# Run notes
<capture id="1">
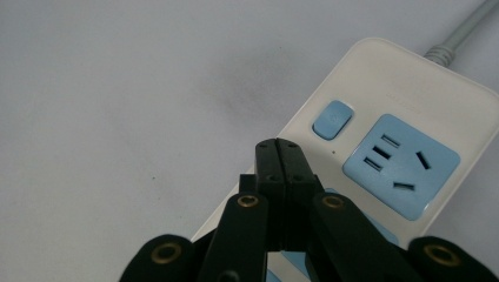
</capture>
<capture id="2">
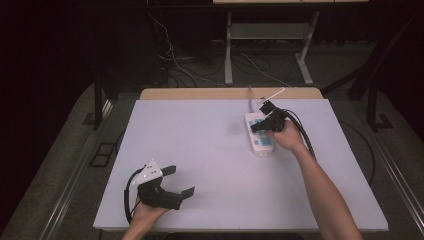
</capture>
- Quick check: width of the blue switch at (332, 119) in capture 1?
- 1.2 cm.
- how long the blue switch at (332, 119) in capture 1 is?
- 1.9 cm.
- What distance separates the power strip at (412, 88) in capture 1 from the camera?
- 11.3 cm.
